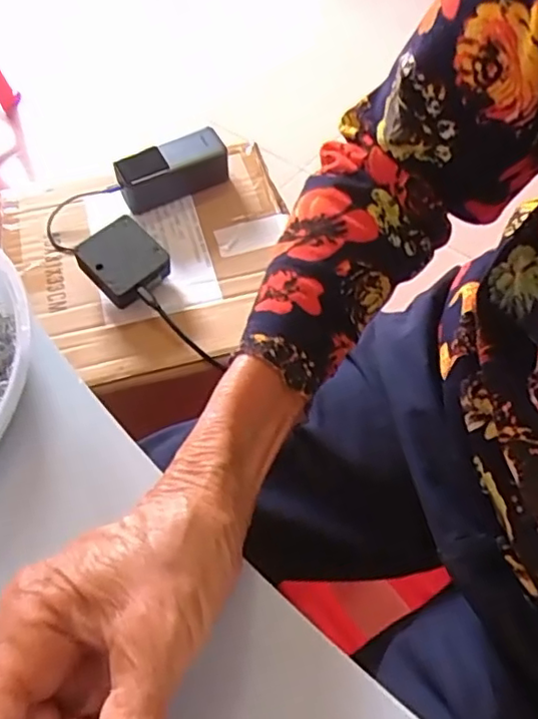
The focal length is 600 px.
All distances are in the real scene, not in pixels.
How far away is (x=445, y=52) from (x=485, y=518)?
27.9 centimetres

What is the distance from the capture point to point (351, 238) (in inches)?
12.41

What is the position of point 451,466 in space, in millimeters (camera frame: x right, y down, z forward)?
(121, 70, 410)

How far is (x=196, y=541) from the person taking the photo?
21.8 cm

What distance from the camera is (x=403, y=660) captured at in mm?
419

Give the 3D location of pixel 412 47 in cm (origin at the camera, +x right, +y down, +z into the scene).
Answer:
(7.2, -15.7, 28.9)

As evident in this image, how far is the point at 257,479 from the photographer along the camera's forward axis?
0.262 m

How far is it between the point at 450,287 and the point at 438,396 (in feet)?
0.307

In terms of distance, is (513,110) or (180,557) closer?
(180,557)

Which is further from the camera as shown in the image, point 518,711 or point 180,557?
point 518,711

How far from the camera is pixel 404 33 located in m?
2.305

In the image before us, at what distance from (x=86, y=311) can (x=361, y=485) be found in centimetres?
35.0

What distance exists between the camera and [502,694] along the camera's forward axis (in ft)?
1.202

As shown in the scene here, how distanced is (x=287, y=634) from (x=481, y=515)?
0.186 m

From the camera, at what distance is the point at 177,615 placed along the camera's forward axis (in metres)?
0.201

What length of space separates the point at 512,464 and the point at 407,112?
0.196 meters

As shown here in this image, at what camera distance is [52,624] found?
0.668 feet

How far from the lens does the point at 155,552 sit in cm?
21.1

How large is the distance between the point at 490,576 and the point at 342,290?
21.0 centimetres

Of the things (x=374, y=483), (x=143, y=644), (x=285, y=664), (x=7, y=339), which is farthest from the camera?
(x=374, y=483)

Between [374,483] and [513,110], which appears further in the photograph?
[374,483]

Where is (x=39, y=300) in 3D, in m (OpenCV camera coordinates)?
(-0.252, -0.066, 0.647)

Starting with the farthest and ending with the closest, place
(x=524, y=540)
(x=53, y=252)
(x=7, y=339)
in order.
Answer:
1. (x=53, y=252)
2. (x=524, y=540)
3. (x=7, y=339)
